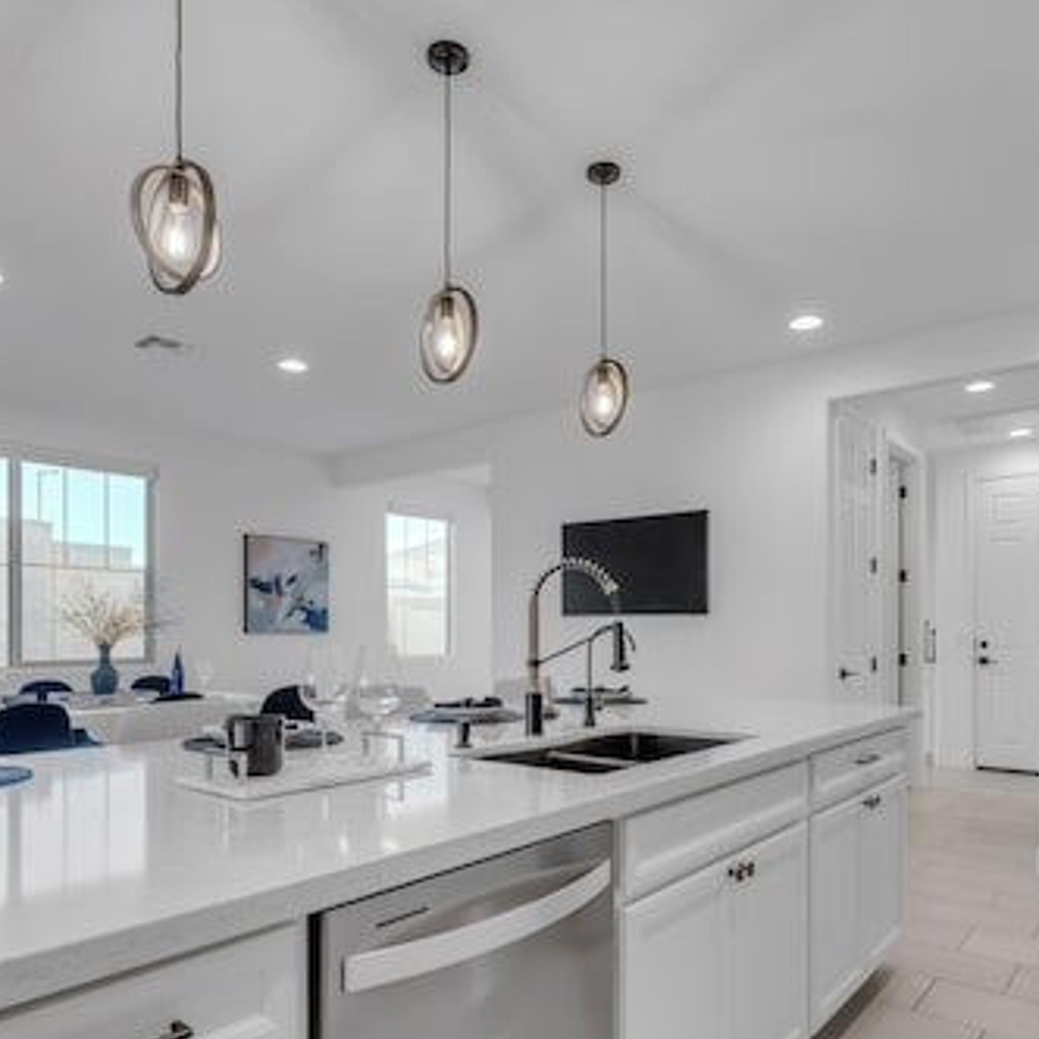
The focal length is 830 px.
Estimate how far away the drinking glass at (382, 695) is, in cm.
174.5
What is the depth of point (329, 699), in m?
1.625
